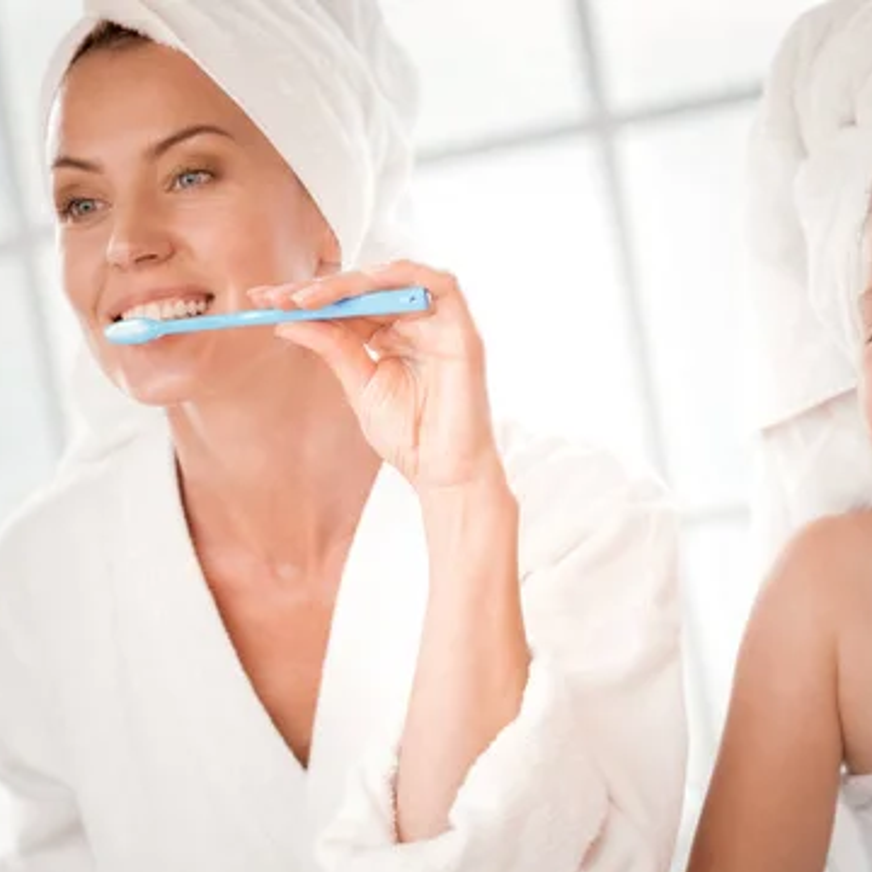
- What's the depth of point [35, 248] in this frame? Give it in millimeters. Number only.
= 1499
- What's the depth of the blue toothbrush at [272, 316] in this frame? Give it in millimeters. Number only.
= 1270
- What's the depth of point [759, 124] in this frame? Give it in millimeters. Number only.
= 1344
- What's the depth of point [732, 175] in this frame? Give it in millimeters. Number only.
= 1388
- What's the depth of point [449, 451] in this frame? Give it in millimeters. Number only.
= 1254
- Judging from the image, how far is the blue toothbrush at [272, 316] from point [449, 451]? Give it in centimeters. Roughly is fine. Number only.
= 12
